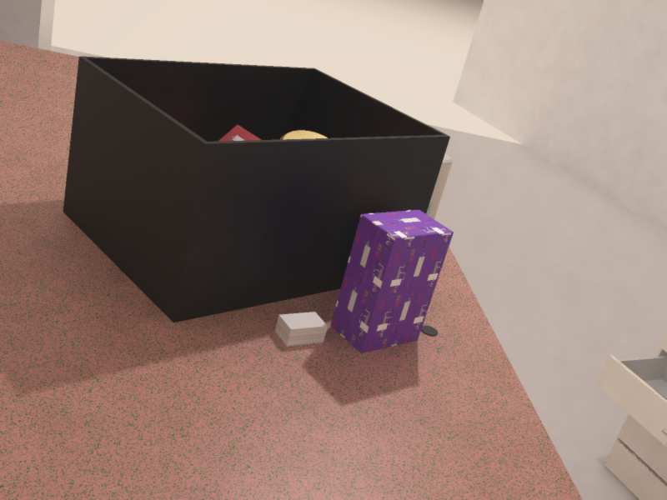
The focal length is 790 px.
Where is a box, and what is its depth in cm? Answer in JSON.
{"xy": [390, 278], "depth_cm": 91.2}
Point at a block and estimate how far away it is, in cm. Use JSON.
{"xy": [301, 328], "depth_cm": 92.0}
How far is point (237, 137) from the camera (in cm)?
114.7
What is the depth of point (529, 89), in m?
5.91
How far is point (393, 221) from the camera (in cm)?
92.7
